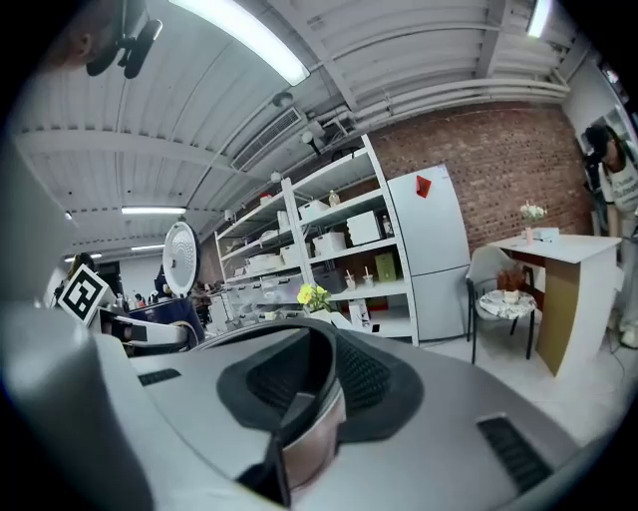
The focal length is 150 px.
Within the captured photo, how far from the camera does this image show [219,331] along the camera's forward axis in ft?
8.27

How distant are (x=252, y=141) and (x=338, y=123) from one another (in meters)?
1.08

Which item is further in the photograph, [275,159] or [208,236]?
[208,236]

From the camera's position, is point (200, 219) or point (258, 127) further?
point (200, 219)

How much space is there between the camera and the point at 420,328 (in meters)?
1.12

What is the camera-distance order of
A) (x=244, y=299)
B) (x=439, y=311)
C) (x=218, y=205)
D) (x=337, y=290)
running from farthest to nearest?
(x=218, y=205) > (x=244, y=299) > (x=337, y=290) > (x=439, y=311)

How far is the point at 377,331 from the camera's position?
52.04 inches

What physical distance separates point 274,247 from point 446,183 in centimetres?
251.4

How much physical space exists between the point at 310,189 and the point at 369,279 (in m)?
1.22

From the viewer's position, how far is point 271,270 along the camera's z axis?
6.073ft

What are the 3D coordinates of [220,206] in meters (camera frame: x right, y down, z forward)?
(-2.525, -1.279, 3.260)

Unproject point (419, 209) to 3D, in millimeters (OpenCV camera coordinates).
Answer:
(775, -381, 1043)

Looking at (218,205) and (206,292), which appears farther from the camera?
(206,292)

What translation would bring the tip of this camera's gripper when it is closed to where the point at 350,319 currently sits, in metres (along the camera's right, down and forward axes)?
(0.346, 0.685, 1.570)

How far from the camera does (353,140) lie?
1751 millimetres

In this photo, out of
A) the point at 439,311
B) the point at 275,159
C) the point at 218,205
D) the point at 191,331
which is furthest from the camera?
the point at 218,205

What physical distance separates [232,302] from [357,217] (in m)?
2.61

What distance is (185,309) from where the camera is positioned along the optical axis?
0.31 metres

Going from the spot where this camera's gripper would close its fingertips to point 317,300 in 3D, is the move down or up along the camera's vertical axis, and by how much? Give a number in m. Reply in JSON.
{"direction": "down", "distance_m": 0.083}

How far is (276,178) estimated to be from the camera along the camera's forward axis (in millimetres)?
1713

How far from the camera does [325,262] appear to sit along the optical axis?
2.09 metres

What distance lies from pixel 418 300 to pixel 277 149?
233.8 cm

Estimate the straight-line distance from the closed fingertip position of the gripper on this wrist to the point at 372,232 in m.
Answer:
1.25

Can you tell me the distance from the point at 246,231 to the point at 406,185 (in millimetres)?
2618

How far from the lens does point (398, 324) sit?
1.31 metres

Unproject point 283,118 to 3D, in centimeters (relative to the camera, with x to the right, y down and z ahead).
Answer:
(-42.9, -157.4, 132.1)

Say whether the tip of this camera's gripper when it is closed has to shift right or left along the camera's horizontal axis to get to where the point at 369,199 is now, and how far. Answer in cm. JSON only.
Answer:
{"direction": "right", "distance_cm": 41.2}
